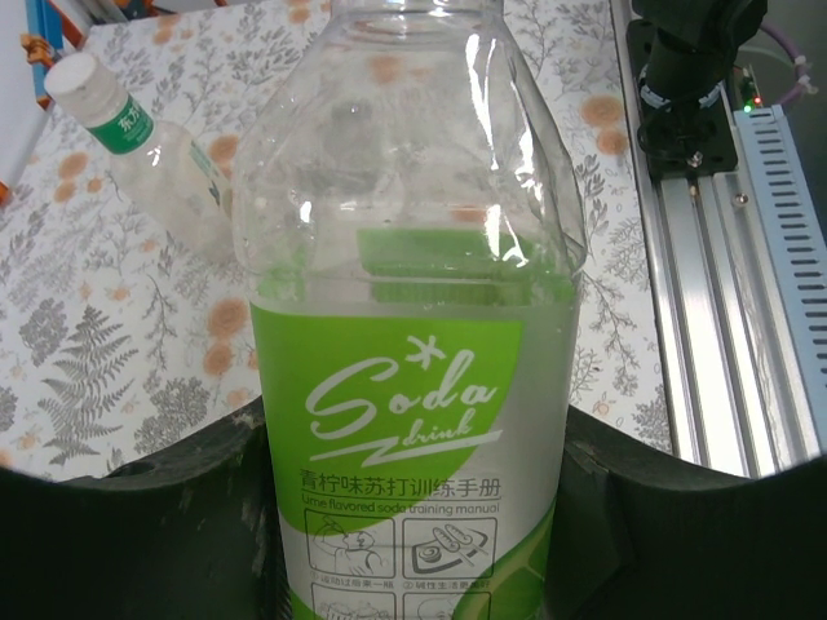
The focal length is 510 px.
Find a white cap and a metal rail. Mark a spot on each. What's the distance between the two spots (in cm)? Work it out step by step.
White cap: pixel (85, 83), depth: about 32.6 cm
Metal rail: pixel (724, 323), depth: about 38.3 cm
Offset in the image plane: about 47.8 cm
Depth offset = 38.3 - 32.6 = 5.7 cm
Total distance = sqrt(offset in the image plane^2 + depth offset^2) = sqrt(47.8^2 + 5.7^2) = 48.1 cm
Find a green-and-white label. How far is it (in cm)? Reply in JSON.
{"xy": [411, 426], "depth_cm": 7.4}
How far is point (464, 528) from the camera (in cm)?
7.9
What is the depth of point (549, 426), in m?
0.08
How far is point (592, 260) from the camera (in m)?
0.43
